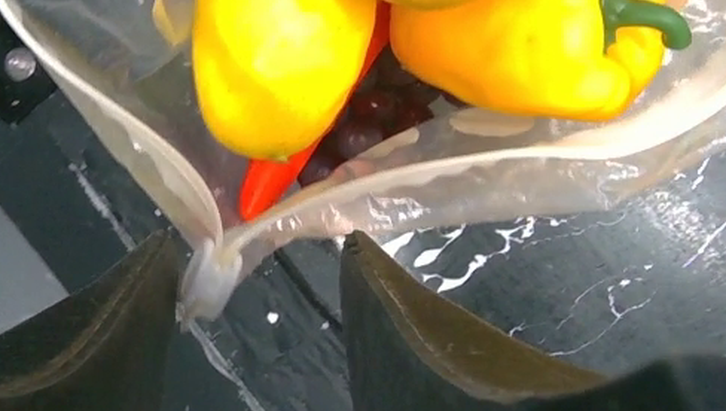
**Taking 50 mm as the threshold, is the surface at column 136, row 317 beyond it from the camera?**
Yes.

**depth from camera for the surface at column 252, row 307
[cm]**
36.9

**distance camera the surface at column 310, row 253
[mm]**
364

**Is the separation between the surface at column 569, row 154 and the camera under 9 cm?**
No.

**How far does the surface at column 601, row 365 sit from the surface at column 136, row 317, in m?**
0.301

